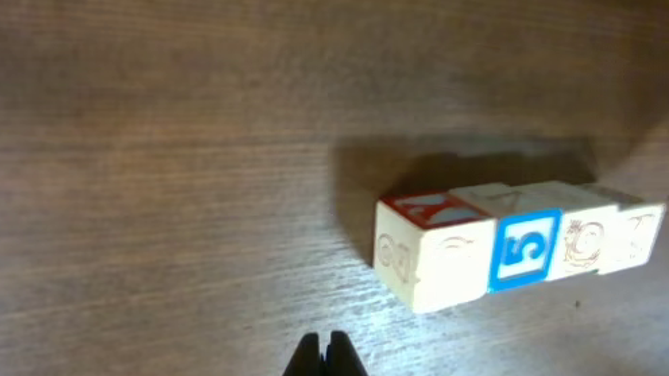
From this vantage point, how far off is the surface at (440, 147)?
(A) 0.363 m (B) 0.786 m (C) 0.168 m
C

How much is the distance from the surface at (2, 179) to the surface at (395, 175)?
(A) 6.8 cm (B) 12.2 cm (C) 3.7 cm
B

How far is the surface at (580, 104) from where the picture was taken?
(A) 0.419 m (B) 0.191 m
B

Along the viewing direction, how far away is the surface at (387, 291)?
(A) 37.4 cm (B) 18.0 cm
B

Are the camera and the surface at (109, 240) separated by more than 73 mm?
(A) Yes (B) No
A

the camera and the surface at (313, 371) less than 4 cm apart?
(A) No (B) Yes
A

